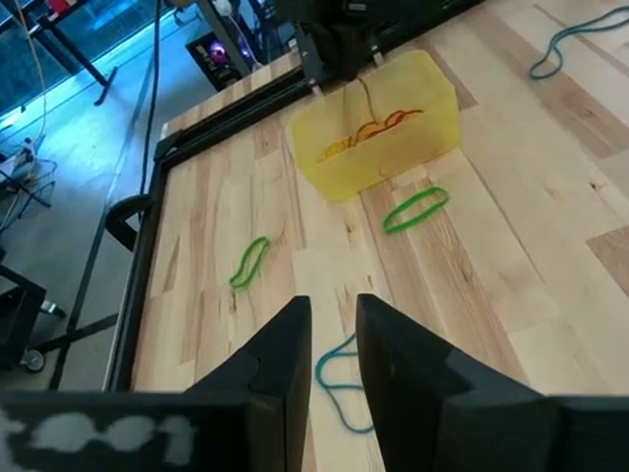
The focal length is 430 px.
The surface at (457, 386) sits 62 millimetres from the camera.
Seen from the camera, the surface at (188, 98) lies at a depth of 3087 millimetres.
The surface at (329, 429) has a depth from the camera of 355 millimetres.
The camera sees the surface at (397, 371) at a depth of 75 millimetres.
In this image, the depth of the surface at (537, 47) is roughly 530 millimetres.
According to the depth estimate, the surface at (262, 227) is 555 millimetres from the camera.
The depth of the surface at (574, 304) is 331 millimetres.
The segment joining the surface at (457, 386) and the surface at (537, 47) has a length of 588 millimetres.
